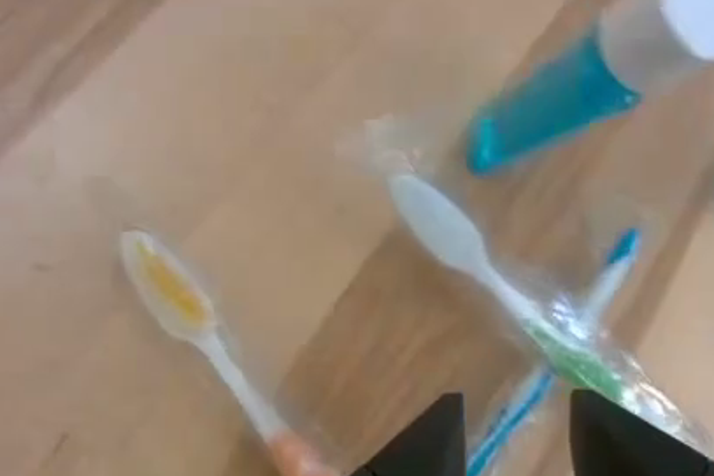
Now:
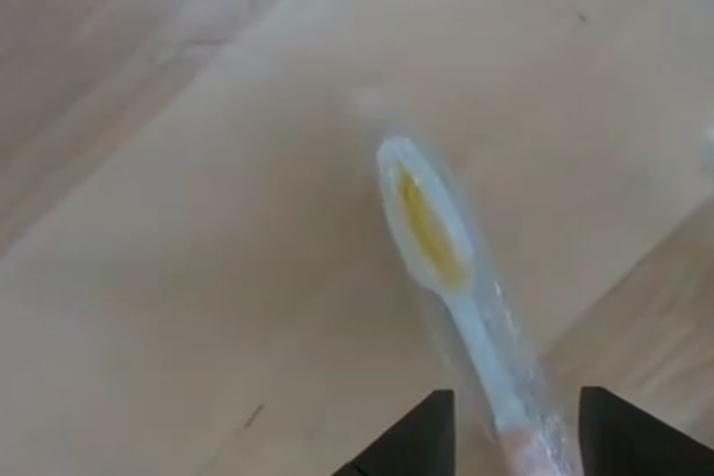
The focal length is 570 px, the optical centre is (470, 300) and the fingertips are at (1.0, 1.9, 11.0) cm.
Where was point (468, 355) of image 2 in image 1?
[222, 380]
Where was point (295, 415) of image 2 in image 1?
[99, 434]
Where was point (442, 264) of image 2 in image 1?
[192, 311]
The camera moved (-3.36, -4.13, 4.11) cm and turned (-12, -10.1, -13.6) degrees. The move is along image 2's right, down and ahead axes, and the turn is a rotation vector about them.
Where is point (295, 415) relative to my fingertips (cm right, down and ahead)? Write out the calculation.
Match in image 1: (99, 434)
Lens distortion: small
Corrected for the turn = (99, 434) rotated by (12, 10.1, 13.6) degrees = (226, 237)
Shift in y = 237 - 415 = -178 px
Pixels from centre = 237 - 300 = -63 px
Depth = (focal length · move down - pixels from centre · move ahead) / shift = (570 · (-4.13) - (-63) · 4.11) / (-178) = (-2354.1 - (-258.93)) / (-178) = -2095.17 / (-178) = 11.8 cm
Right of the camera = (x - centre x) · depth / focal length = (295 - 470) · 11.8 / 570 = -3.6 cm
Down from the camera = (y - centre y) · depth / focal length = (415 - 300) · 11.8 / 570 = 2.4 cm
Offset = (right, down, depth) - fingertips = (-3.6, 2.4, 11.8) - (1.0, 1.9, 11.0) = (-4.6, 0.5, 0.8) cm
Between the fingers? maybe
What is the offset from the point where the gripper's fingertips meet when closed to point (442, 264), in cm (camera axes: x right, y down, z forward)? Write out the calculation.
Match in image 1: (192, 311)
Lens distortion: small
Corrected for the turn = (192, 311) rotated by (12, 10.1, 13.6) degrees = (320, 142)
Shift in x = 320 - 442 = -122 px
Pixels from centre = 320 - 470 = -150 px
Depth = (focal length · move right - pixels from centre · move ahead) / shift = (570 · (-3.36) - (-150) · 4.11) / (-122) = (-1915.2 - (-616.5)) / (-122) = -1298.7 / (-122) = 10.6 cm
Right of the camera = (x - centre x) · depth / focal length = (442 - 470) · 10.6 / 570 = -0.5 cm
Down from the camera = (y - centre y) · depth / focal length = (264 - 300) · 10.6 / 570 = -0.7 cm
Offset = (right, down, depth) - fingertips = (-0.5, -0.7, 10.6) - (1.0, 1.9, 11.0) = (-1.5, -2.6, -0.4) cm
Between the fingers? no
